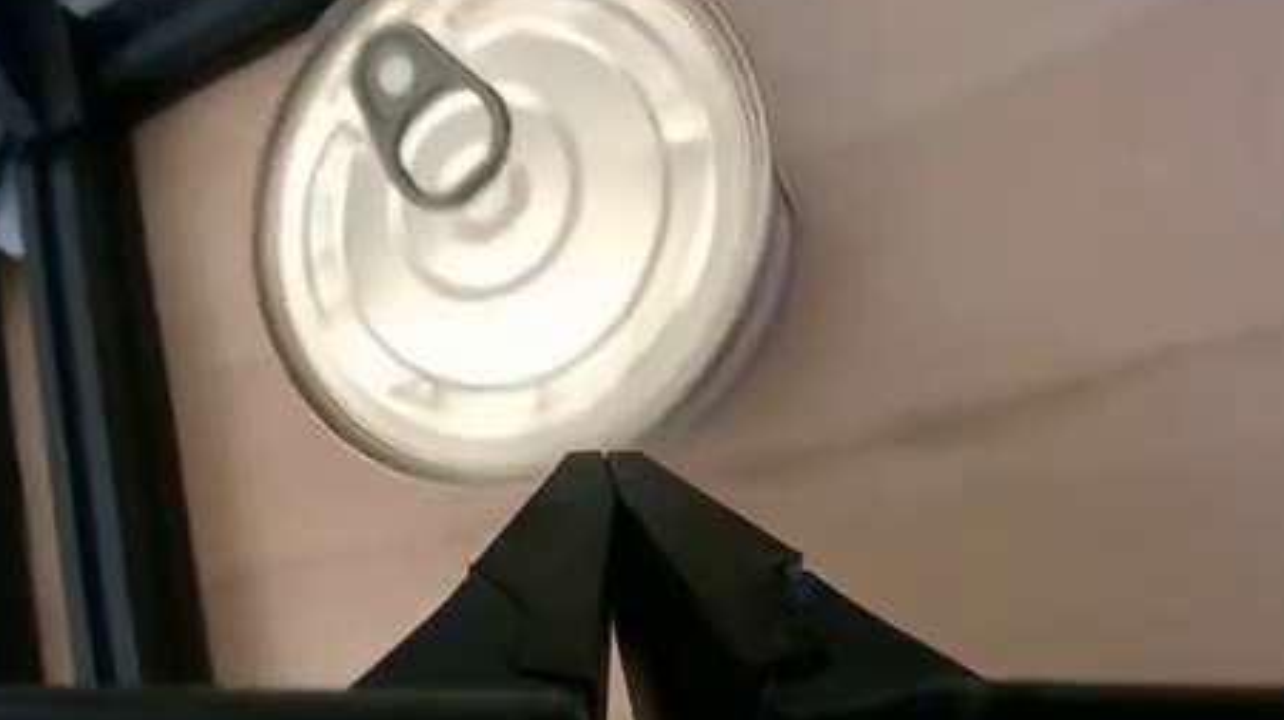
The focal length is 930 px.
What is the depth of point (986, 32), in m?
0.153
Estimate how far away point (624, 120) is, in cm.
14.1
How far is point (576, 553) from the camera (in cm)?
7.8
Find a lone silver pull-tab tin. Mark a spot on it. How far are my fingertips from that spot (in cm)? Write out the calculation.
Where the fingertips would meet: pixel (600, 507), depth ≈ 11.0 cm
Lone silver pull-tab tin: pixel (513, 194), depth ≈ 14.5 cm
Ahead = object depth - fingertip depth = 14.5 - 11.0 = 3.5 cm
Right of the fingertips ≈ -1.0 cm
Down from the fingertips ≈ -4.3 cm
Total distance = √(ahead² + right² + down²) = √(3.5² + (-1.0)² + (-4.3)²) = 5.6 cm
